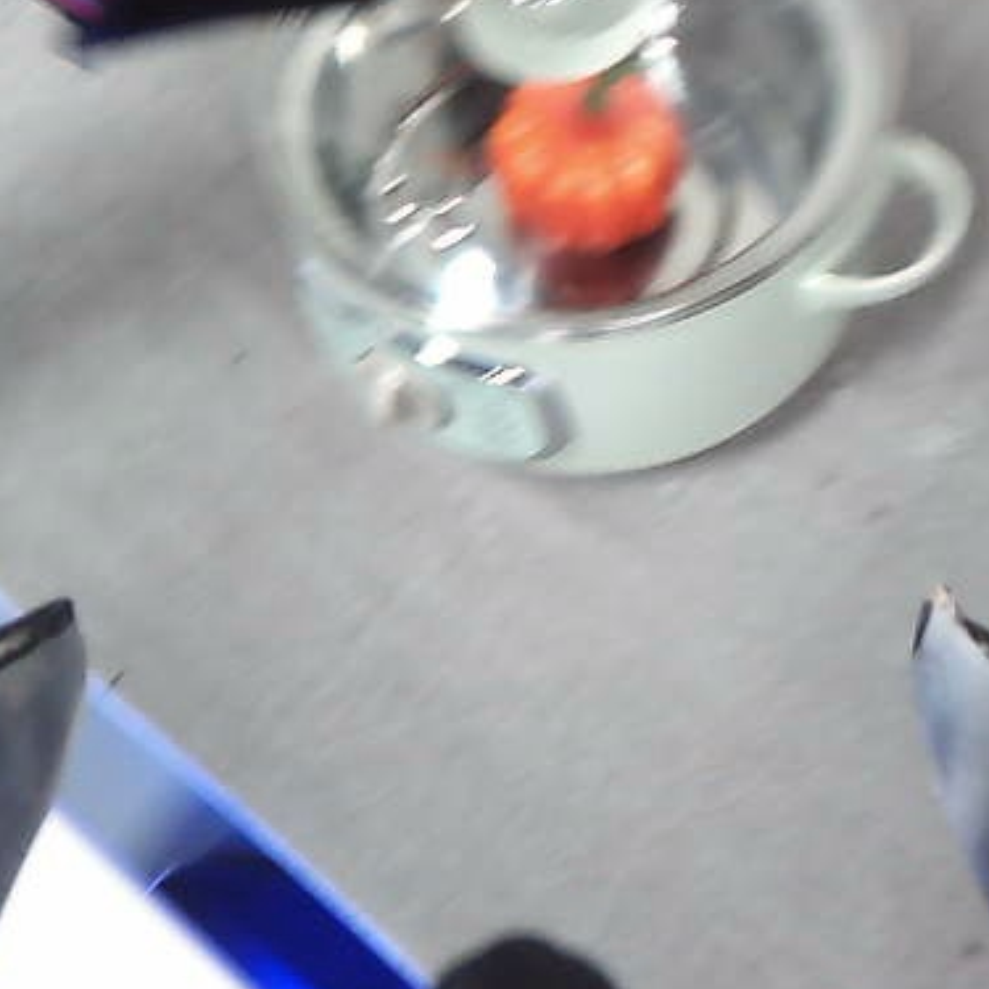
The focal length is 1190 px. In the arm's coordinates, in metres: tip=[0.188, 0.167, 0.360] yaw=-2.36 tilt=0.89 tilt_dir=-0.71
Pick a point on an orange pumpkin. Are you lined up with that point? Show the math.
Orange pumpkin: pixel (581, 162)
Going straight down, the gripper lands at: (586, 942)
Error right in the image ~ 0.009 m
Error up in the image ~ 0.270 m
Image right, in the arm's axes = (cos(yaw), sin(yaw)) = (cos(-2.36), sin(-2.36)) = (-0.710, -0.704)
Image up, in the arm's axes = (-sin(yaw), cos(yaw)) = (0.704, -0.710)
Move = error right * image right + error up * image up = 0.009 * (-0.710, -0.704) + 0.270 * (0.704, -0.710) = (0.184, -0.198) m
New position = tip + move = (0.188, 0.167) + (0.184, -0.198) = (0.372, -0.031) m
Length of the move = sqrt(0.184**2 + (-0.198)**2) = 0.270 m
Lined up (within 0.02 m)? 0.270 >= 0.02, so no
